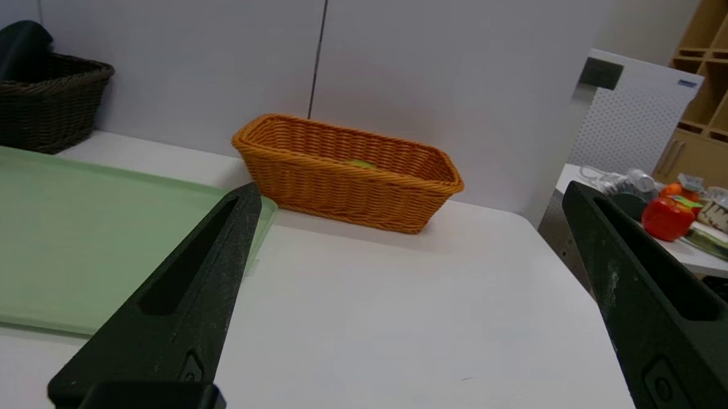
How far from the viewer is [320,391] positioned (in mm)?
275

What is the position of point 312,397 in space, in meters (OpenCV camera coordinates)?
(-0.035, 0.132, 0.269)

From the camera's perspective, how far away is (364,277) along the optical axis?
16.36 inches

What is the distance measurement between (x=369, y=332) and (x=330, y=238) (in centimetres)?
15.9

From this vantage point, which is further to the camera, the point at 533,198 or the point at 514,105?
the point at 533,198

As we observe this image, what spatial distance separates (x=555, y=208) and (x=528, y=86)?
0.456 meters

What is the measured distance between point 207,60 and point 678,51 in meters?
2.555

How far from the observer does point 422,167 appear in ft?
2.085

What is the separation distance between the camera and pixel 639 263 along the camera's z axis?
0.269 ft

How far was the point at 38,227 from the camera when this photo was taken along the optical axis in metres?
0.379

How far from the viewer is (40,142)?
1.679 feet

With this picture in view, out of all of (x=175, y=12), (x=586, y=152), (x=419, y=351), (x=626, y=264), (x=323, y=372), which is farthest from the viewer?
(x=586, y=152)

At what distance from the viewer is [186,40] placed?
0.600 m

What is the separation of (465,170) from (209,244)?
615mm

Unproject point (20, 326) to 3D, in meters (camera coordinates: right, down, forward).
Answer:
(-0.236, 0.084, 0.277)

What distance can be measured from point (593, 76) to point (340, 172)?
0.439m

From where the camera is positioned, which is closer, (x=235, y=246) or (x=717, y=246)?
(x=235, y=246)

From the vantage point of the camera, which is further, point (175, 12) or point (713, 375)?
point (175, 12)

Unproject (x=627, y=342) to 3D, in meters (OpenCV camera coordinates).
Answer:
(0.056, 0.029, 0.082)

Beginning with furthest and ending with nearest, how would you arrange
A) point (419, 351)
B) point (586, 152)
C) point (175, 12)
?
1. point (586, 152)
2. point (175, 12)
3. point (419, 351)

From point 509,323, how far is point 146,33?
63.2 cm

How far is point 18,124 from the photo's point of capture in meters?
0.484

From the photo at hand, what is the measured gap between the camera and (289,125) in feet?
2.063
